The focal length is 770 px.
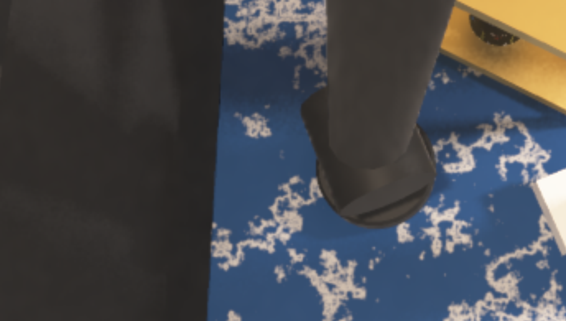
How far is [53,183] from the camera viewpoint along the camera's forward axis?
0.691 meters

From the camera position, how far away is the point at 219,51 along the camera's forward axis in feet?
3.897

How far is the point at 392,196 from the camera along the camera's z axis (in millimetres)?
781

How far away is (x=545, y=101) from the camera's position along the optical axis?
878 millimetres
